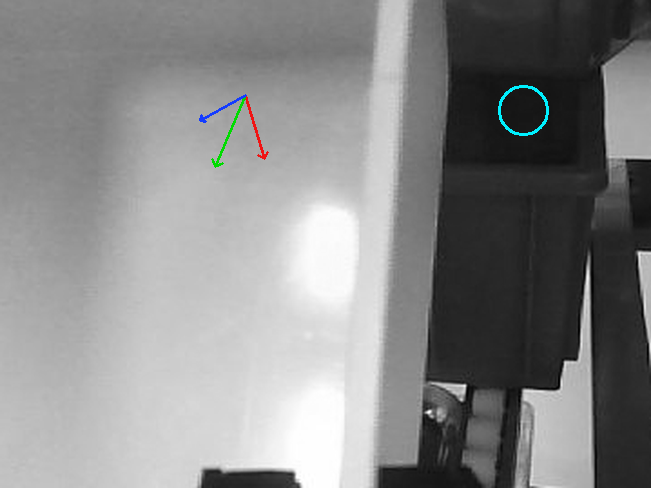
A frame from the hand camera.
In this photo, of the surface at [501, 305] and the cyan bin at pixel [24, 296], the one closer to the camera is the cyan bin at pixel [24, 296].
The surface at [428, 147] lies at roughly 21.7 centimetres from the camera.
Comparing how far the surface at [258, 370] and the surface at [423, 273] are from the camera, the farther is the surface at [258, 370].
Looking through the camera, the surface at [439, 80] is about 24.0 centimetres away.
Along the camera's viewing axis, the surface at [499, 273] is 61.7 centimetres out.
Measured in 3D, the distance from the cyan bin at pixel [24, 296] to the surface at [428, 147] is 11.0 centimetres.
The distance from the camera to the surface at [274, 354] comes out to 23.6 centimetres.
